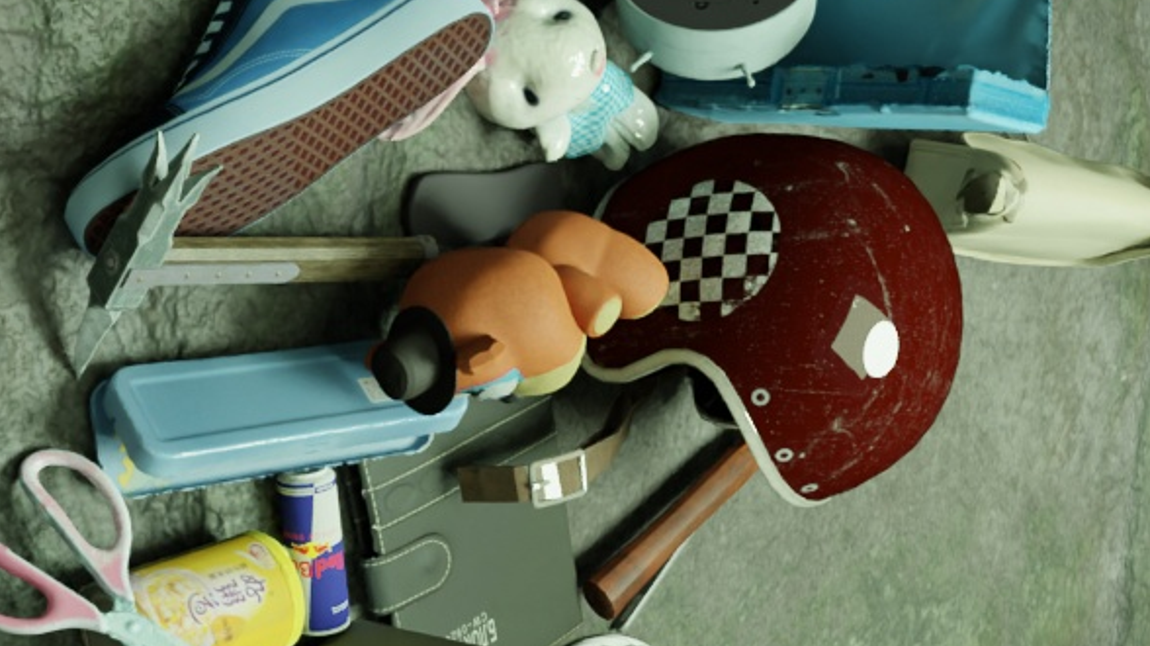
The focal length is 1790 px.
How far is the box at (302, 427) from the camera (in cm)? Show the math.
Endpoints: (97, 456), (469, 398)
Actual size: about 20.1 cm
Apparent size = sqrt((469 - 97)^2 + (456 - 398)^2) = 376 px
Depth = focal length * actual size / apparent size = 1790 * 20.1 / 376 = 95.7 cm
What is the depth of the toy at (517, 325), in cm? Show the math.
Endpoints: (372, 375), (656, 257)
Actual size: about 16.5 cm
Apparent size = sqrt((656 - 372)^2 + (375 - 257)^2) = 308 px
Depth = focal length * actual size / apparent size = 1790 * 16.5 / 308 = 95.9 cm
